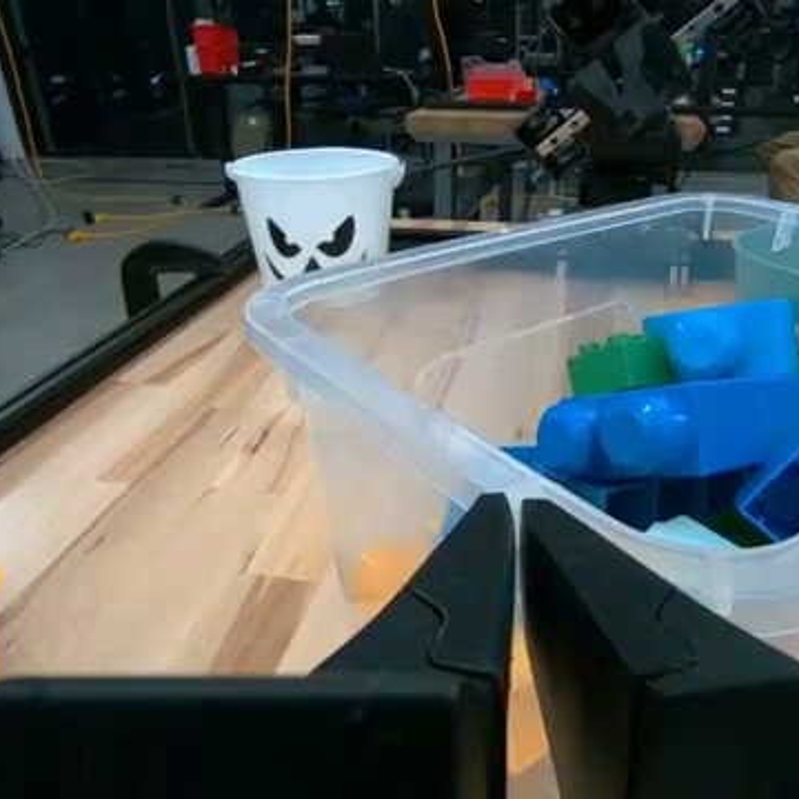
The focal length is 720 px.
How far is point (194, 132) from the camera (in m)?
5.080
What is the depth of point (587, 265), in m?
0.317
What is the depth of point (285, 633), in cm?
30.0
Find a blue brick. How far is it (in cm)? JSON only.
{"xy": [729, 340], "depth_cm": 26.3}
